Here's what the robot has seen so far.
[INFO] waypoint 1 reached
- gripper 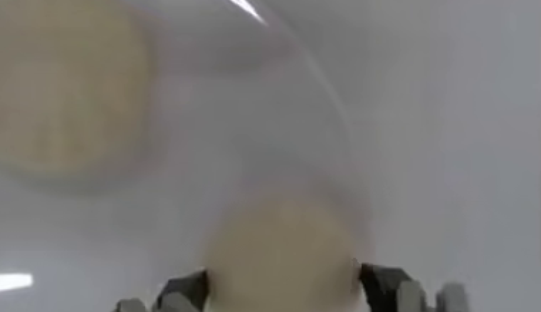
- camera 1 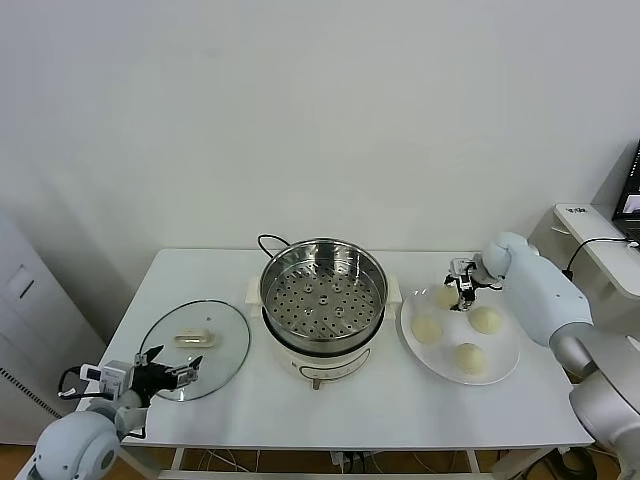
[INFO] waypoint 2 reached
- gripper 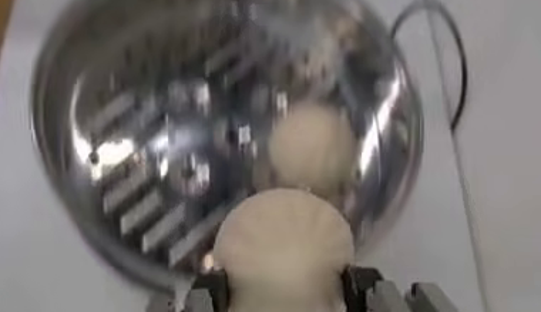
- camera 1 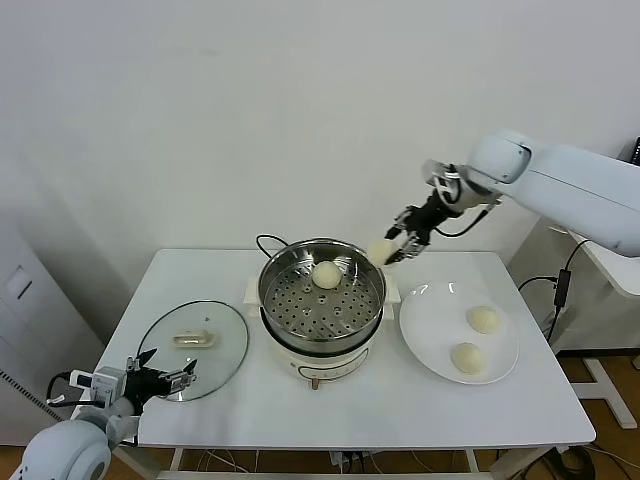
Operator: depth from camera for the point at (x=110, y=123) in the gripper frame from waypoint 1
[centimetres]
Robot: The distance from the camera to the point at (x=110, y=123) in the gripper frame from waypoint 1 is 23.1cm.
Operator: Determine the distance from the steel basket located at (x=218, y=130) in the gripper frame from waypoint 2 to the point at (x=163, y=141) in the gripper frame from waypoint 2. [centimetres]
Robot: Measured in 3D, the distance from the steel basket located at (x=218, y=130) in the gripper frame from waypoint 2 to the point at (x=163, y=141) in the gripper frame from waypoint 2 is 5.1cm.
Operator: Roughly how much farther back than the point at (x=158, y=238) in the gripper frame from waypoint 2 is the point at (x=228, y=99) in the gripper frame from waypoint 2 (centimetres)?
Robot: Taking the point at (x=158, y=238) in the gripper frame from waypoint 2 as the reference, the point at (x=228, y=99) in the gripper frame from waypoint 2 is farther away by 6.3cm.
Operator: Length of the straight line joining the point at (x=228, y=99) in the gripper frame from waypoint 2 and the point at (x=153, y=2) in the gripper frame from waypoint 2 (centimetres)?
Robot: The 3D distance between the point at (x=228, y=99) in the gripper frame from waypoint 2 and the point at (x=153, y=2) in the gripper frame from waypoint 2 comes to 11.1cm.
